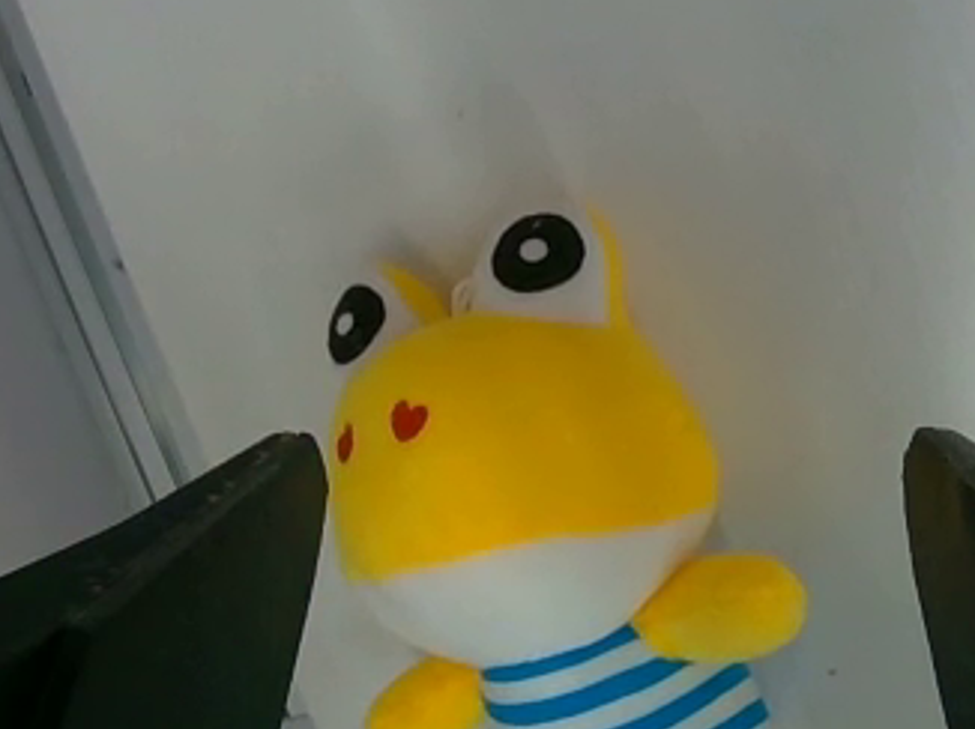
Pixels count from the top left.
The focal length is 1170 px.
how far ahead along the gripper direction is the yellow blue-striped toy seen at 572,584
Approx. 51 mm
